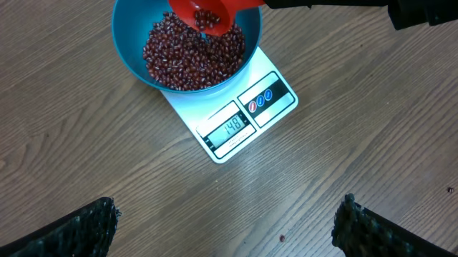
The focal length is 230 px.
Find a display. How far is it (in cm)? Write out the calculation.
Location: (227, 129)
Endpoints: (212, 142), (240, 119)
Size in pixels = √((240 − 212)² + (142 − 119)²) = 36 px
True size ≈ 5.2 cm
Depth = focal length × true size ÷ size in pixels = 230 × 5.2 ÷ 36 = 33.2 cm
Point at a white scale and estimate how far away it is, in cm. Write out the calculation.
Location: (227, 114)
Endpoints: (190, 129), (275, 66)
Size in pixels = √((275 − 190)² + (129 − 66)²) = 106 px
True size ≈ 15.3 cm
Depth = focal length × true size ÷ size in pixels = 230 × 15.3 ÷ 106 = 33.2 cm
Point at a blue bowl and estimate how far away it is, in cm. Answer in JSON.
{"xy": [136, 13], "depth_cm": 28.7}
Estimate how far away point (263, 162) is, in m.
0.34
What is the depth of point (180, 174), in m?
0.34
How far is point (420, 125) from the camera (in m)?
0.35
